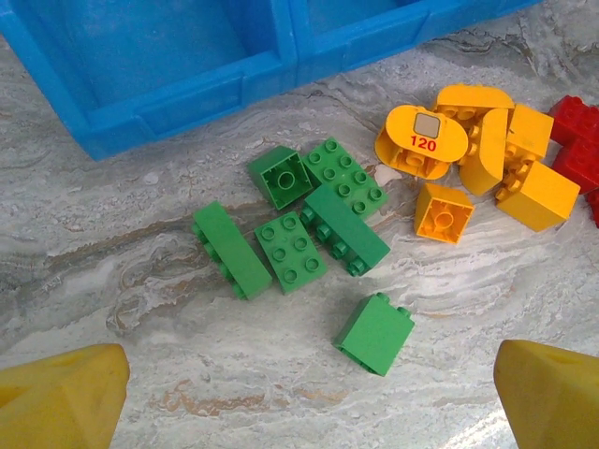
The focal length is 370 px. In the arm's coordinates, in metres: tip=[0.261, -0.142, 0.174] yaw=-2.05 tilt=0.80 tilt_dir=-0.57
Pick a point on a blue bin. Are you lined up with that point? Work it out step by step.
Blue bin: pixel (132, 72)
Spot straight below the gripper: (287, 361)
Offset right in the image: about -0.130 m
Offset up in the image: about 0.218 m
Image right, in the arm's axes = (cos(yaw), sin(yaw)) = (cos(-2.05), sin(-2.05)) = (-0.461, -0.887)
Image up, in the arm's axes = (-sin(yaw), cos(yaw)) = (0.887, -0.461)
Move = offset right * image right + offset up * image up = -0.130 * (-0.461, -0.887) + 0.218 * (0.887, -0.461) = (0.253, 0.015) m
Target = tip + move = (0.261, -0.142) + (0.253, 0.015) = (0.514, -0.127) m
Distance to move = sqrt(0.253^2 + 0.015^2) = 0.253 m
Lined up (within 0.02 m)? 0.253 >= 0.02, so no
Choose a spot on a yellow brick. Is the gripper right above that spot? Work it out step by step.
Yellow brick: pixel (444, 208)
Spot straight below the gripper: (287, 361)
Offset right in the image: about 0.109 m
Offset up in the image: about 0.104 m
Image right, in the arm's axes = (cos(yaw), sin(yaw)) = (cos(-2.05), sin(-2.05)) = (-0.461, -0.887)
Image up, in the arm's axes = (-sin(yaw), cos(yaw)) = (0.887, -0.461)
Move = offset right * image right + offset up * image up = 0.109 * (-0.461, -0.887) + 0.104 * (0.887, -0.461) = (0.042, -0.145) m
Target = tip + move = (0.261, -0.142) + (0.042, -0.145) = (0.303, -0.287) m
Distance to move = sqrt(0.042^2 + (-0.145)^2) = 0.151 m
Lined up (within 0.02 m)? 0.151 >= 0.02, so no
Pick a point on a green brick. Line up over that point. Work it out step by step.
Green brick: pixel (227, 248)
Spot straight below the gripper: (287, 361)
Offset right in the image: about -0.040 m
Offset up in the image: about 0.067 m
Image right, in the arm's axes = (cos(yaw), sin(yaw)) = (cos(-2.05), sin(-2.05)) = (-0.461, -0.887)
Image up, in the arm's axes = (-sin(yaw), cos(yaw)) = (0.887, -0.461)
Move = offset right * image right + offset up * image up = -0.040 * (-0.461, -0.887) + 0.067 * (0.887, -0.461) = (0.078, 0.005) m
Target = tip + move = (0.261, -0.142) + (0.078, 0.005) = (0.339, -0.137) m
Distance to move = sqrt(0.078^2 + 0.005^2) = 0.078 m
Already lined up (within 0.02 m)? 0.078 >= 0.02, so no
